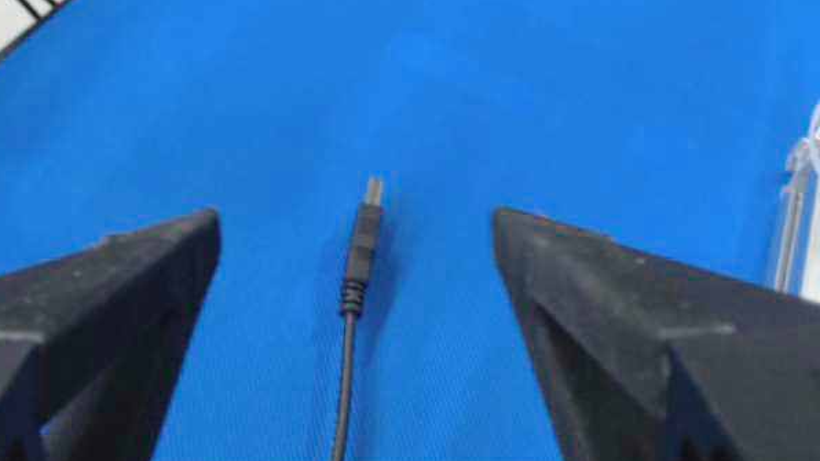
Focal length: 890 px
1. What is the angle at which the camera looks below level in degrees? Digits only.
52
